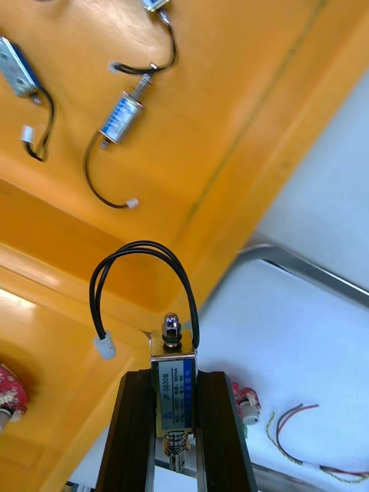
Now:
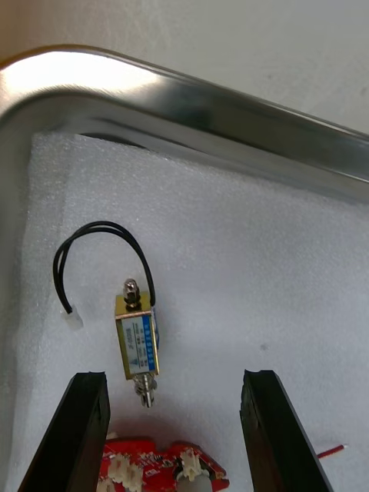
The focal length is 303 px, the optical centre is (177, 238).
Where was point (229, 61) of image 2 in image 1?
[323, 236]
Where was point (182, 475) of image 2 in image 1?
[247, 403]
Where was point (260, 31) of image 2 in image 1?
[339, 228]
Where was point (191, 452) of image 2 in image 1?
[252, 393]
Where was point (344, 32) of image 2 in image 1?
out of view
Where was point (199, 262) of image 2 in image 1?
[283, 311]
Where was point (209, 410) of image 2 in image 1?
[262, 377]
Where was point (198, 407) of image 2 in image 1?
[258, 374]
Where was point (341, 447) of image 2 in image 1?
[319, 405]
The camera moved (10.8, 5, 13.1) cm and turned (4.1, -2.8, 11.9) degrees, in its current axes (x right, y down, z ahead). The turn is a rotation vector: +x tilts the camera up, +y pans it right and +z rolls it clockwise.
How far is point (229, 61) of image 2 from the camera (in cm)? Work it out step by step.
Same point in image 1: (323, 236)
Lens distortion: small
Corrected for the turn = (323, 236) rotated by (-4.1, 2.8, -11.9) degrees = (340, 225)
Shift in y = 225 - 61 = 164 px
Pixels from centre = 225 - 238 = -13 px
Depth = (focal length * move down - pixels from centre * move ahead) / shift = (303 * 5 - (-13) * 13.1) / 164 = (1515 - (-170.3)) / 164 = 1685.3 / 164 = 10.3 cm
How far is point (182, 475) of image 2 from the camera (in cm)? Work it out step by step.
Same point in image 1: (247, 403)
Lens distortion: small
Corrected for the turn = (247, 403) rotated by (-4.1, 2.8, -11.9) degrees = (303, 414)
Shift in x = 303 - 182 = 121 px
Pixels from centre = 303 - 177 = 126 px
Depth = (focal length * move right - pixels from centre * move ahead) / shift = (303 * 10.8 - 126 * 13.1) / 121 = (3272.4 - 1650.6) / 121 = 1621.8 / 121 = 13.4 cm
